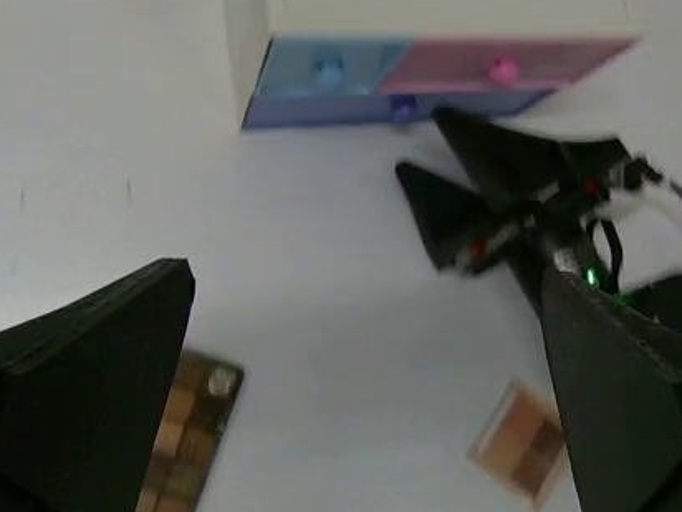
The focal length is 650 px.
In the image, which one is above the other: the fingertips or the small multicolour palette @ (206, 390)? the fingertips
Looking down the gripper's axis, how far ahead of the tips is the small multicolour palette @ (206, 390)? 9.1 cm
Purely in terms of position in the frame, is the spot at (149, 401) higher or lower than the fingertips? lower
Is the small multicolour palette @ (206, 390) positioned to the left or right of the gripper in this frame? left
